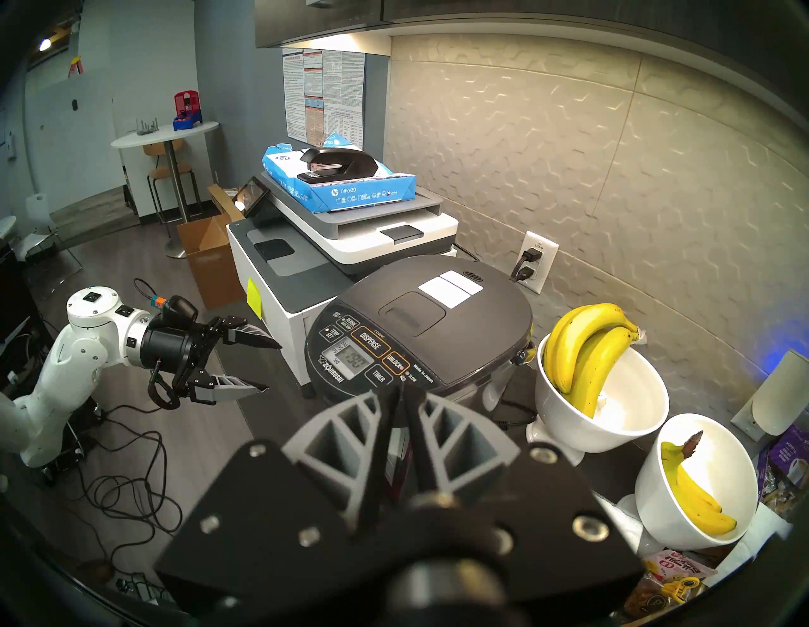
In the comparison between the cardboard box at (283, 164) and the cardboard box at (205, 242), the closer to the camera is the cardboard box at (283, 164).
